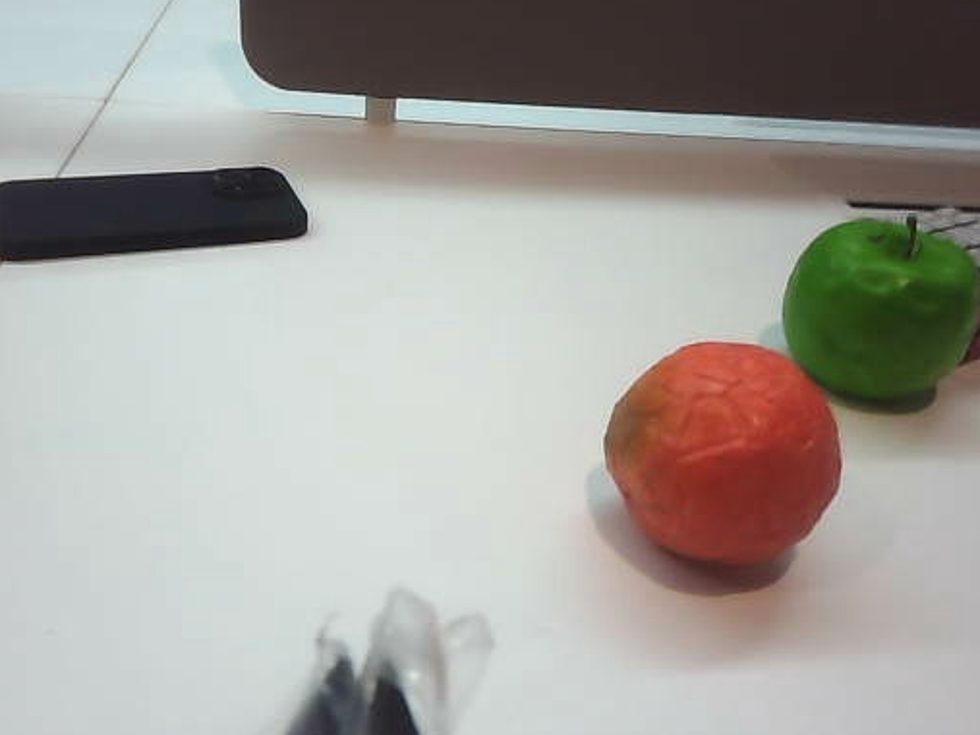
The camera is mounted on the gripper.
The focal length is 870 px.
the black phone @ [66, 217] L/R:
Left
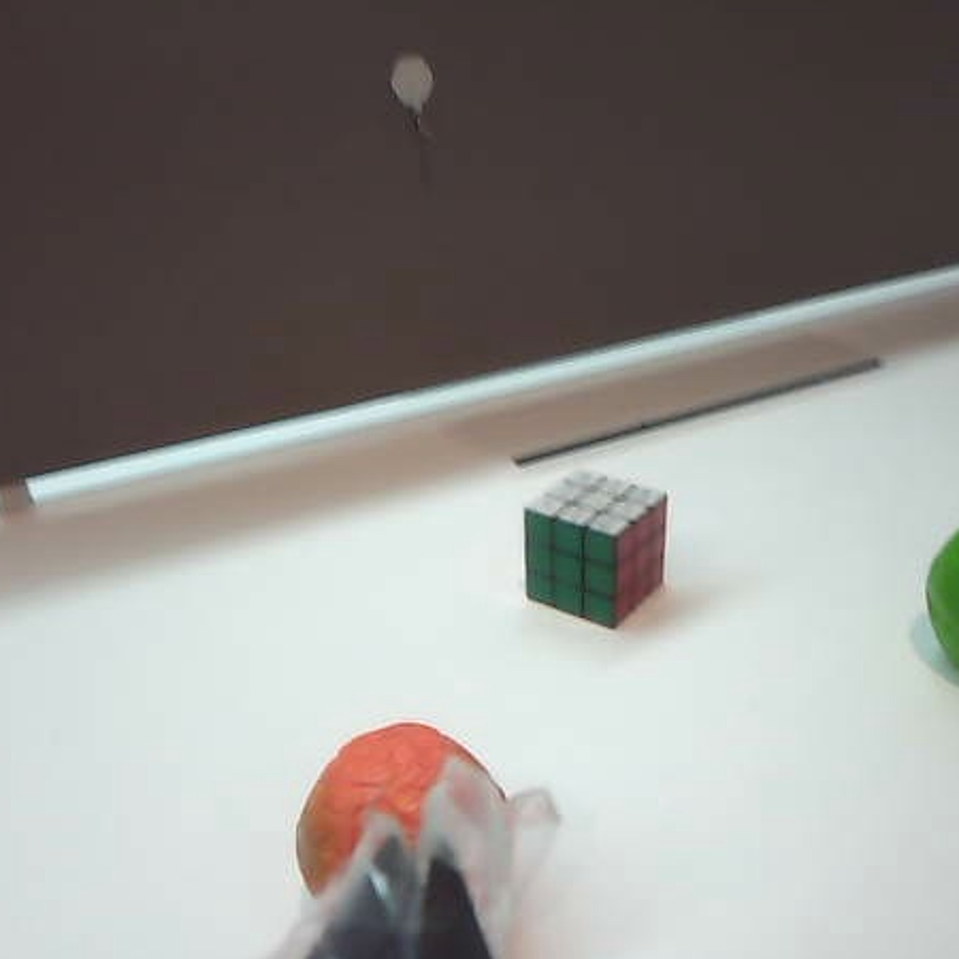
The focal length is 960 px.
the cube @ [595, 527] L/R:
Right
